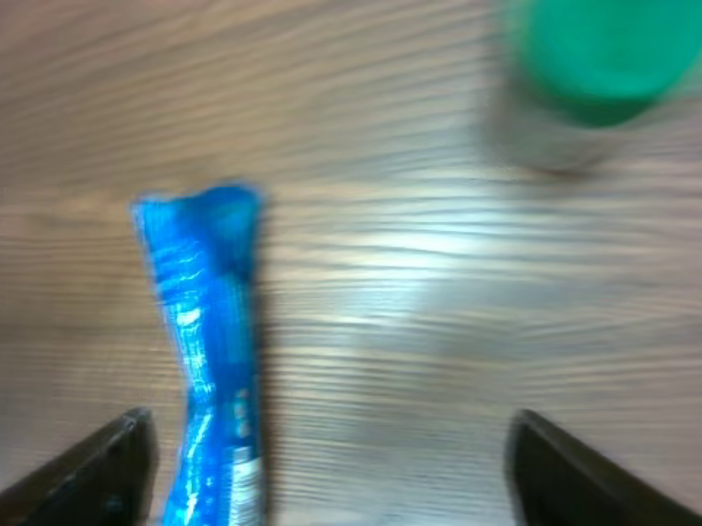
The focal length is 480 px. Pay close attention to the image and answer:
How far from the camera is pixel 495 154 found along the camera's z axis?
0.756ft

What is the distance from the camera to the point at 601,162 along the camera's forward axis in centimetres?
22.2

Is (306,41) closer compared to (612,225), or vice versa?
(612,225)

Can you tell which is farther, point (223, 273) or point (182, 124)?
point (182, 124)

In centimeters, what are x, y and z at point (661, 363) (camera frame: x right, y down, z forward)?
(13.5, 4.4, 21.1)

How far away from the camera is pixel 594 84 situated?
0.145 meters

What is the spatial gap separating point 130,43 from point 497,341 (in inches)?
10.28

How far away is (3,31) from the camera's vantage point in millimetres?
286

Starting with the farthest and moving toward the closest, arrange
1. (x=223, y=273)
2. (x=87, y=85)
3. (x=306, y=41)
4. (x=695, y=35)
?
1. (x=87, y=85)
2. (x=306, y=41)
3. (x=223, y=273)
4. (x=695, y=35)

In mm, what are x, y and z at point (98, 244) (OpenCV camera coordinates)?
(-143, -10, 262)

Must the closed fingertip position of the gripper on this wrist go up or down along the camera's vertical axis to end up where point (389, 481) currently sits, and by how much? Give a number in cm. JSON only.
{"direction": "down", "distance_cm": 6.9}

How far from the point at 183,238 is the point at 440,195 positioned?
0.401 ft

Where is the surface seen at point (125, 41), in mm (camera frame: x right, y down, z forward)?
(-133, -130, 270)

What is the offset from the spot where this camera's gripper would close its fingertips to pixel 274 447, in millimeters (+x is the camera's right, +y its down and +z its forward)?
(-34, 58, 141)

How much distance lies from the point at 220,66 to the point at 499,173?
0.160 metres

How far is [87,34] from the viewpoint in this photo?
275 mm

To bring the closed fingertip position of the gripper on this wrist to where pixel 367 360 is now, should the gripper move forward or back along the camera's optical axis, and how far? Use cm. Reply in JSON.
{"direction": "forward", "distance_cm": 13.7}

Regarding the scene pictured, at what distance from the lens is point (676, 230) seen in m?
0.215

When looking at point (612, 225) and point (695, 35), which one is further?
point (612, 225)

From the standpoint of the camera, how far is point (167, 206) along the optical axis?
20.5 cm

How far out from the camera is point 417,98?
0.239m

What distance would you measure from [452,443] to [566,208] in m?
0.121

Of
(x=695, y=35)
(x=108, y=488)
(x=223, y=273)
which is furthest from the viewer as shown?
(x=223, y=273)

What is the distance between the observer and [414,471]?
0.736ft

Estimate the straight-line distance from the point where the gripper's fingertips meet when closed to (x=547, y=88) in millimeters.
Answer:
125

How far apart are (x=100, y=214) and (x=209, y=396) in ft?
0.426

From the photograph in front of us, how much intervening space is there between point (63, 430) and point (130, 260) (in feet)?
0.336
